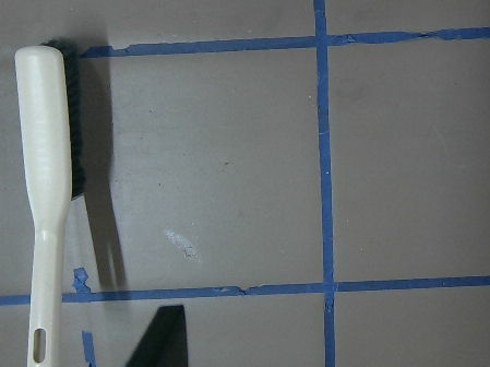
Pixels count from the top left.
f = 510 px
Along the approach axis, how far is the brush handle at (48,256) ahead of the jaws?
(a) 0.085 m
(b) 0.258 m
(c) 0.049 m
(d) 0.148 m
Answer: (b) 0.258 m
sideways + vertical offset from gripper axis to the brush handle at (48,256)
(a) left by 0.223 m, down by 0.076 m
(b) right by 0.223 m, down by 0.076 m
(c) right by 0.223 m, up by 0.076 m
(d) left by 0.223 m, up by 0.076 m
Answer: (a) left by 0.223 m, down by 0.076 m
